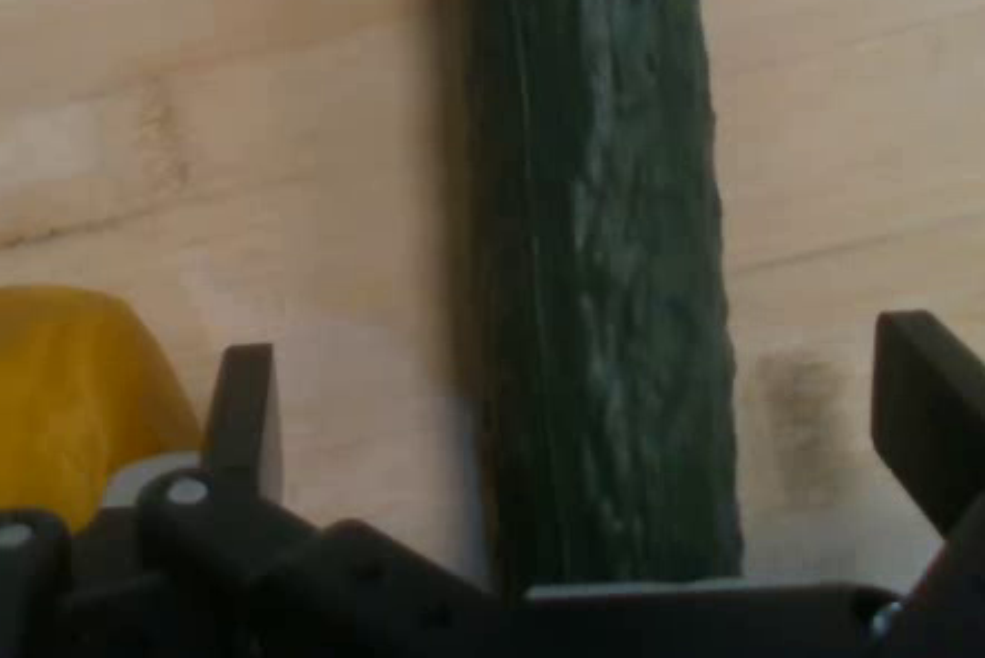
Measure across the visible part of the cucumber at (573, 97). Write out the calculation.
Physical size ≈ 3.6 cm
Edge pixels: (466, 106), (708, 87)
Apparent size = √((708 - 466)² + (106 - 87)²) = 243 px
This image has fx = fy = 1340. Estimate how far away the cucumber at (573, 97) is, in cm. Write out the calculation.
Distance from the camera = focal length × physical size / apparent size = 1340 × 3.6 / 243 = 19.9 cm
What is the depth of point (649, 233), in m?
0.190
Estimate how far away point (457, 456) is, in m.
0.222
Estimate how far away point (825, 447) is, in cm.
21.6
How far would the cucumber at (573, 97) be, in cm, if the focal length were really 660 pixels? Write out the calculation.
Distance from the camera = focal length × physical size / apparent size = 660 × 3.6 / 243 = 9.8 cm
